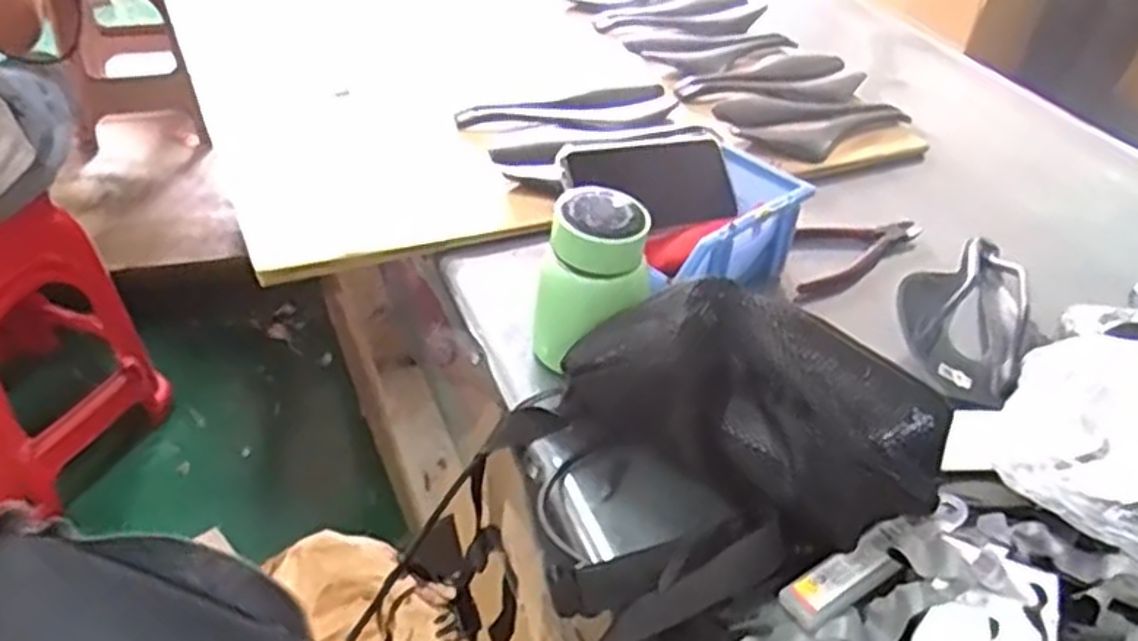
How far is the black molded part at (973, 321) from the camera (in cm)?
68.1
